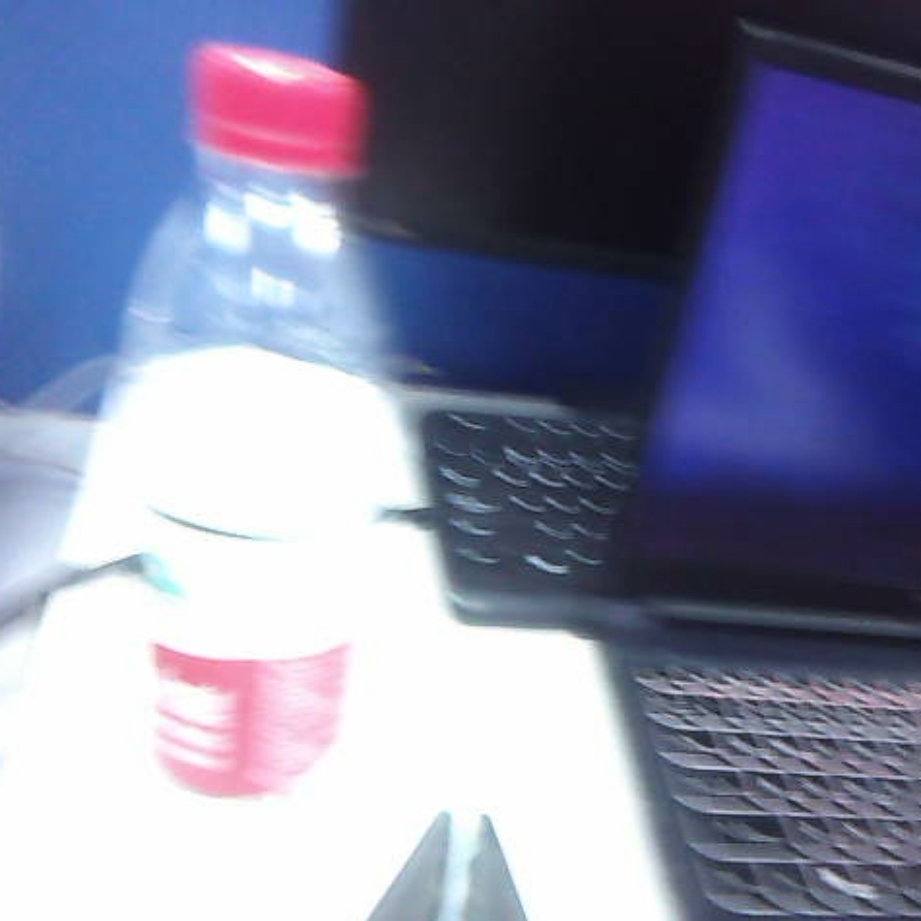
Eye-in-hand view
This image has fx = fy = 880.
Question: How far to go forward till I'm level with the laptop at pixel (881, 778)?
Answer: Moving straight along its axis, the tool tip reaches the level of the laptop at pixel (881, 778) after 17.7 cm.

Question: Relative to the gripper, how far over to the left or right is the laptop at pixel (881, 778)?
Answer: Centering the tool tip on the laptop at pixel (881, 778) calls for a sideways translation of 13.6 cm to the right.

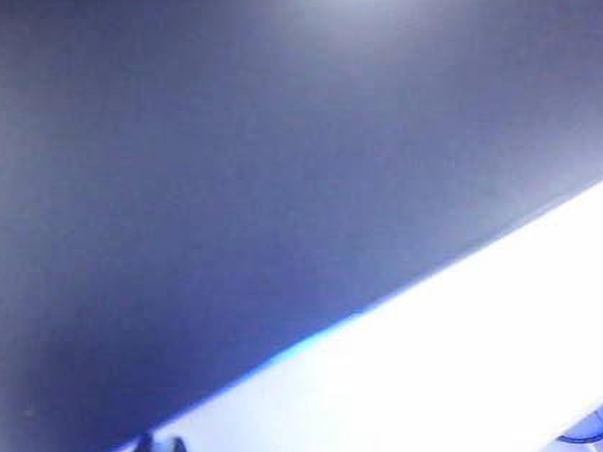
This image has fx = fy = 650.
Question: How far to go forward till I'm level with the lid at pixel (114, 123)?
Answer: Moving straight along its axis, the tool tip reaches the level of the lid at pixel (114, 123) after 5.6 cm.

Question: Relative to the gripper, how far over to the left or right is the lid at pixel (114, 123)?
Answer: Centering the tool tip on the lid at pixel (114, 123) calls for a sideways translation of 1.4 cm to the left.

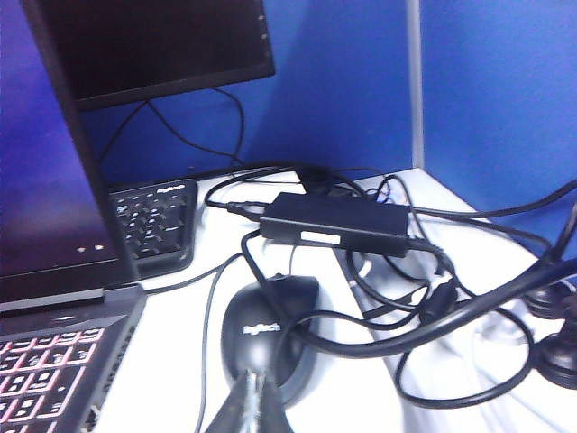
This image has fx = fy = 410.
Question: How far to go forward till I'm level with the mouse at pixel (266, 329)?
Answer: Moving straight along its axis, the tool tip reaches the level of the mouse at pixel (266, 329) after 10.1 cm.

